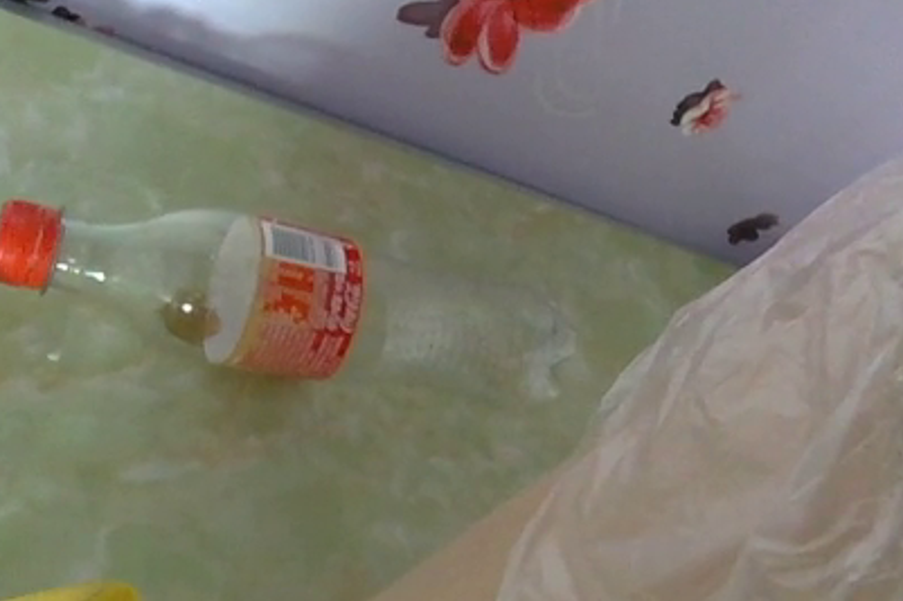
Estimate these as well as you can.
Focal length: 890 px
If the red-capped bottle at pixel (217,293) is the target, is a leftward correction in the camera view the wrong move?
no
Stretching a string straight from the camera to each, which of the bag liner at pixel (791,525) or the red-capped bottle at pixel (217,293) needs more string?
the red-capped bottle
Which side of the bag liner at pixel (791,525), right or left from the camera's view, can a gripper come in from sideways with no risk of bumping the red-capped bottle at pixel (217,293)?
right
Is the bag liner at pixel (791,525)'s pixel x-coordinate greater than half the image width?
yes
